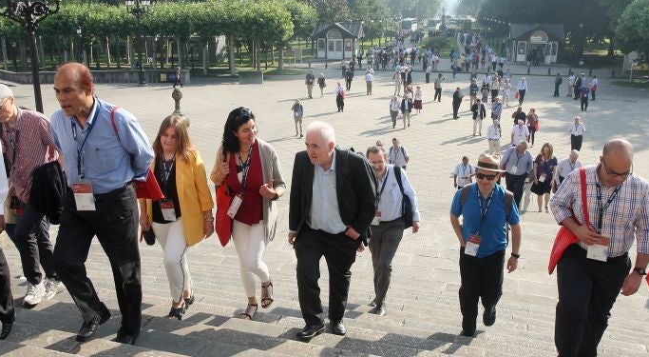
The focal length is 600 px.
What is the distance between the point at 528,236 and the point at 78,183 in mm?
8385

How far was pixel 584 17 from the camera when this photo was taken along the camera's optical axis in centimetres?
5183

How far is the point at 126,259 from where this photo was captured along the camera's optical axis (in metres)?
3.91

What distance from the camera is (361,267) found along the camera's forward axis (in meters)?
8.20

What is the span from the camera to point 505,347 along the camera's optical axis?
15.9 feet

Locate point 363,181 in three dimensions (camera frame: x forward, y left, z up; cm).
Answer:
(439, -28, -2)

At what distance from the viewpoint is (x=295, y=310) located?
5.75 m

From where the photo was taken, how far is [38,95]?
1285cm

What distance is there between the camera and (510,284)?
768 centimetres

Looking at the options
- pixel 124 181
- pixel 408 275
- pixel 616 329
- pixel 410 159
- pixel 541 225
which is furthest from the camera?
pixel 410 159

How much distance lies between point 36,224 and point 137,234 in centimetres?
111

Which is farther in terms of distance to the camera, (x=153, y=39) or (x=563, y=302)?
(x=153, y=39)

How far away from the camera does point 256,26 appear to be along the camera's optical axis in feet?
129

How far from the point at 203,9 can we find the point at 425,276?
35.7 meters

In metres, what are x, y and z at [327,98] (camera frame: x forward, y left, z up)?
(31.18, -0.15, 4.11)

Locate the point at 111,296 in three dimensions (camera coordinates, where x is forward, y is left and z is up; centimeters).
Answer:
(504, 179, -99)

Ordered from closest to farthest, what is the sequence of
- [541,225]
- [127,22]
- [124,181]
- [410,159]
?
1. [124,181]
2. [541,225]
3. [410,159]
4. [127,22]

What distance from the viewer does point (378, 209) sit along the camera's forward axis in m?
5.87

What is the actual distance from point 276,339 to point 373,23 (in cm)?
6979

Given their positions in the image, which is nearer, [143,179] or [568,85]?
[143,179]

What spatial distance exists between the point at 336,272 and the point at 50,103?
27.9m

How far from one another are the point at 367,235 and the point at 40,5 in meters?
12.4

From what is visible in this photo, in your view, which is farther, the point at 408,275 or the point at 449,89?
the point at 449,89
